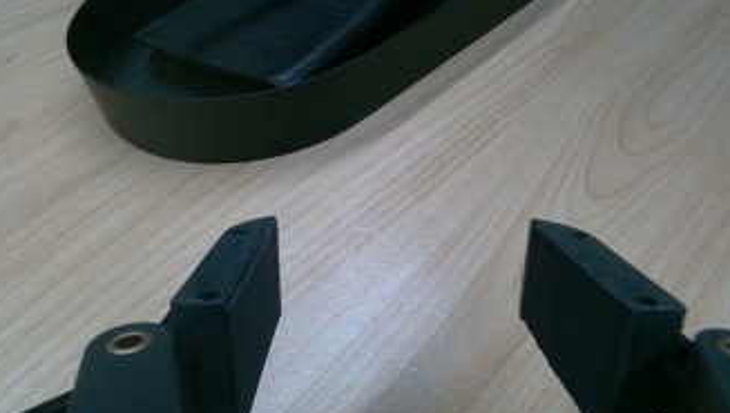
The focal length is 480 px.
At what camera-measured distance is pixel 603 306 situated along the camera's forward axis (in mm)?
75

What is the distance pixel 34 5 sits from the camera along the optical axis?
0.305 meters

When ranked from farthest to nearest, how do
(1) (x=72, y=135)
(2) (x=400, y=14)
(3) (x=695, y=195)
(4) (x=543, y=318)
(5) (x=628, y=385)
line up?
(2) (x=400, y=14), (1) (x=72, y=135), (3) (x=695, y=195), (4) (x=543, y=318), (5) (x=628, y=385)

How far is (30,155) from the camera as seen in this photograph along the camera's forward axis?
204 millimetres

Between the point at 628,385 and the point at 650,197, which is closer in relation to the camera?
the point at 628,385

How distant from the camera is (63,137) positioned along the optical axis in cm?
21.1

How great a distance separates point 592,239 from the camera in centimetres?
8.9

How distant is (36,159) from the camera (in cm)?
20.2

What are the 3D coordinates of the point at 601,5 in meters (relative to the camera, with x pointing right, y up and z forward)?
(0.129, 0.109, 0.270)

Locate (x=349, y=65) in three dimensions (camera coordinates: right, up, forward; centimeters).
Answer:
(-0.6, 5.3, 18.6)

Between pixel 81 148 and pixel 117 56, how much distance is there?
0.065 metres

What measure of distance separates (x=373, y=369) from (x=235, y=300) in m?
0.074

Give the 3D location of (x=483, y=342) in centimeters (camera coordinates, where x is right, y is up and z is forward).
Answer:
(3.4, -3.9, 13.8)

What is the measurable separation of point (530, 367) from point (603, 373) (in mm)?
62

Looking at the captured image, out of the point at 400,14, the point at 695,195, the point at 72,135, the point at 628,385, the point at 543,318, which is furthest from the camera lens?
the point at 400,14

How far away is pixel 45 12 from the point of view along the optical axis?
29.8 cm

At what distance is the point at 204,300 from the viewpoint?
6.9 centimetres

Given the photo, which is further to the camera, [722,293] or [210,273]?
[722,293]

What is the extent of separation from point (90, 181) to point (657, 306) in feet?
0.645

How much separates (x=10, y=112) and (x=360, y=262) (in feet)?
0.628

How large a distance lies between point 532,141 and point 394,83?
0.063m

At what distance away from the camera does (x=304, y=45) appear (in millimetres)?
212
